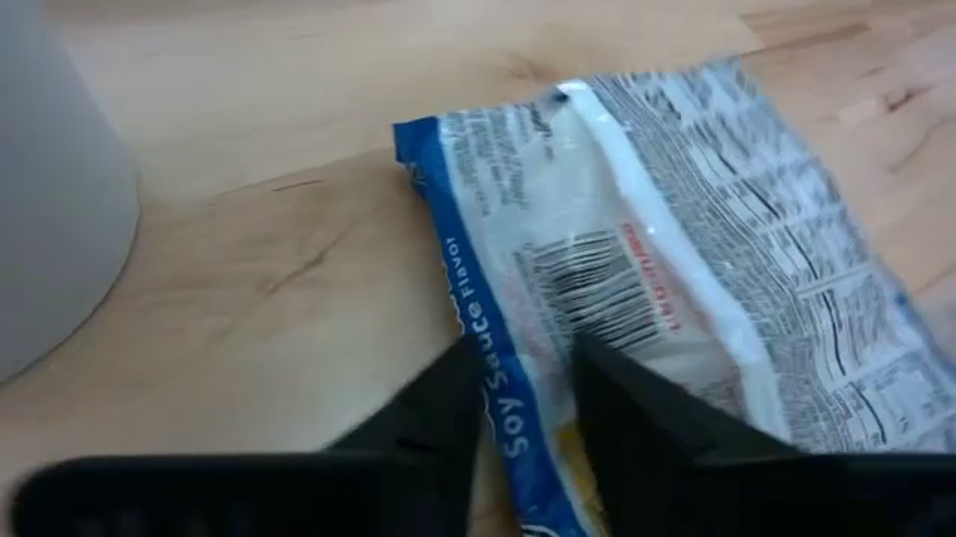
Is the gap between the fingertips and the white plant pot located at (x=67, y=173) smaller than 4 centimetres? Nope.
